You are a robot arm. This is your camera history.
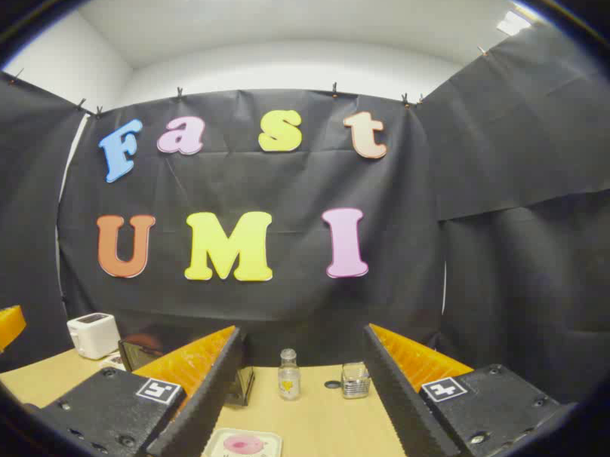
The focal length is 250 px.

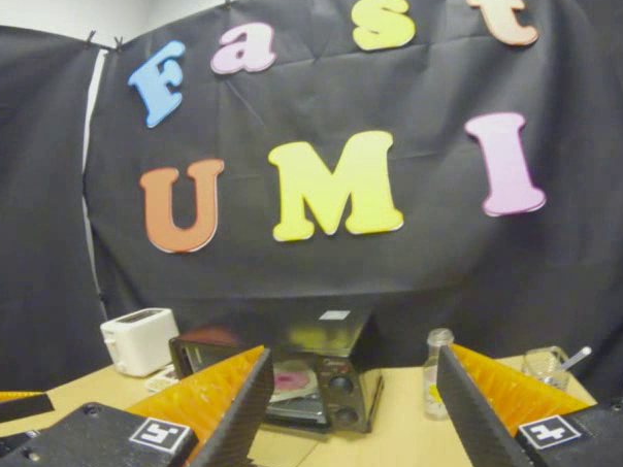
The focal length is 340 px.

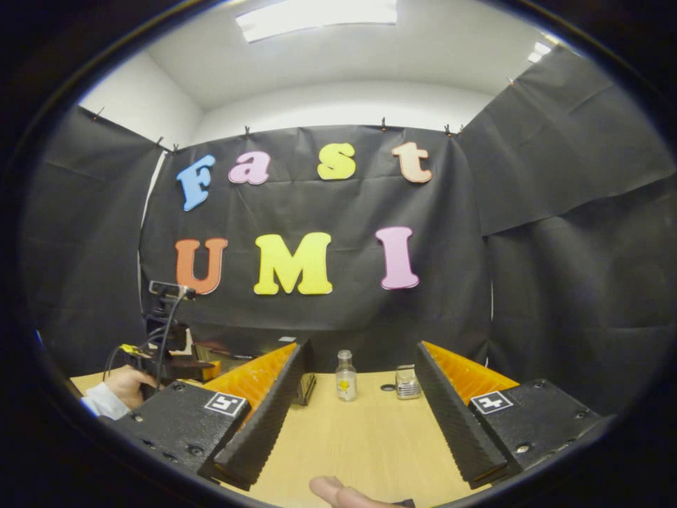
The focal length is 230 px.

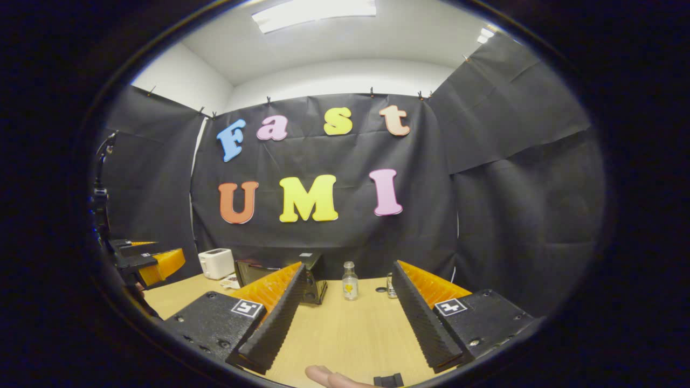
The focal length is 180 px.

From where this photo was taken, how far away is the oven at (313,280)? About 0.541 m from the camera.
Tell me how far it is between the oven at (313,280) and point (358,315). About 0.217 m apart.
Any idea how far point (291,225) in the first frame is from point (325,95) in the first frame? roughly 0.826 m
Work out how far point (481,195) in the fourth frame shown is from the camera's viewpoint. 0.682 m or so.
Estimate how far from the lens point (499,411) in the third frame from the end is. Depth: 0.080 m.
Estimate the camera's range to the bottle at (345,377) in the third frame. Its depth is about 0.549 m.
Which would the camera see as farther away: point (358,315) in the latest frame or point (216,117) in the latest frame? Point (216,117) in the latest frame is the more distant one.
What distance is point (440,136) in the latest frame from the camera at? 1.004 m, roughly.
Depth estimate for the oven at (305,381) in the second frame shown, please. 0.604 m.
